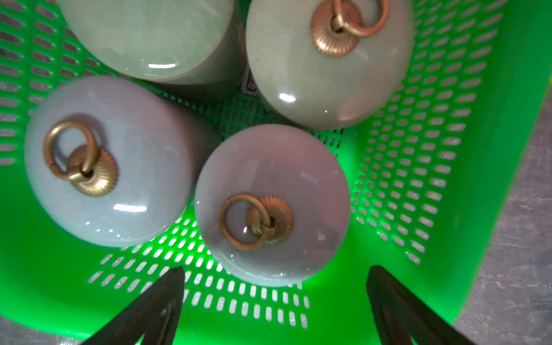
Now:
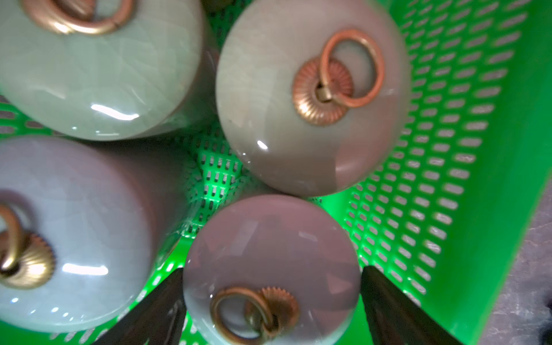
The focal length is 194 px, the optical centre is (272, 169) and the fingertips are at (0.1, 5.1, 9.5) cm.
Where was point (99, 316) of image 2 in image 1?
[148, 235]
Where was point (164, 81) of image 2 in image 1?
[205, 25]
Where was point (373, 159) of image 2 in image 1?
[379, 96]
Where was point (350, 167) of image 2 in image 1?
[359, 101]
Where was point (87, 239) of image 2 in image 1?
[142, 158]
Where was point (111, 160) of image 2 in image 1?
[160, 98]
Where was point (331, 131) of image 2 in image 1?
[343, 62]
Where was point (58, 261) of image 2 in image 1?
[120, 173]
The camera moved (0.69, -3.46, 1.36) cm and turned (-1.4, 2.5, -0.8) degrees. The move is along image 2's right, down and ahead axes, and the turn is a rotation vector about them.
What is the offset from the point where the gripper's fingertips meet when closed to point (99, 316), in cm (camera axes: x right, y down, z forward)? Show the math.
Same point in image 1: (148, 235)
Lens distortion: small
Corrected for the turn = (148, 235) rotated by (1.4, -2.5, 0.8) degrees = (136, 230)
Disparity in y = 230 - 316 = -86 px
Pixels from centre = 230 - 169 = 61 px
Depth = (focal length * move down - pixels from centre * move ahead) / disparity = (194 * (-3.46) - 61 * 1.36) / (-86) = (-671.24 - 82.96) / (-86) = -754.2 / (-86) = 8.8 cm
Right of the camera ≈ -7.9 cm
Down from the camera ≈ 6.2 cm
From the fingertips = (right, down, depth) - fingertips = (-7.9, 6.2, 8.8) - (0.1, 5.1, 9.5) = (-8.0, 1.1, -0.7) cm
Between the fingers? no
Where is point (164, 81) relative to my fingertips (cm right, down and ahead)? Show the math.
Same point in image 1: (205, 25)
Lens distortion: small, but non-square pixels can throw off triangulation
Estimated depth ≈ 7.6 cm
Right of the camera ≈ -4.3 cm
Down from the camera ≈ -3.3 cm
From the fingertips = (right, down, depth) - fingertips = (-4.3, -3.3, 7.6) - (0.1, 5.1, 9.5) = (-4.4, -8.4, -1.9) cm
Between the fingers? no
